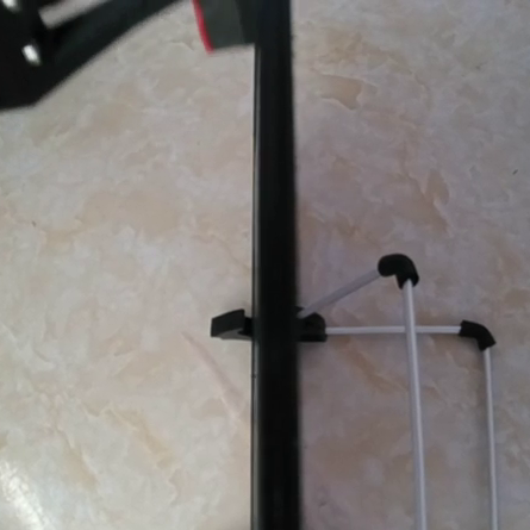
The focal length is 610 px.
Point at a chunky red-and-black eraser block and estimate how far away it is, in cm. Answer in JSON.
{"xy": [226, 23], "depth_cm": 18.2}
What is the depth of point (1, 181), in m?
0.485
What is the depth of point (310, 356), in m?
0.397
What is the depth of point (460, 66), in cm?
46.0
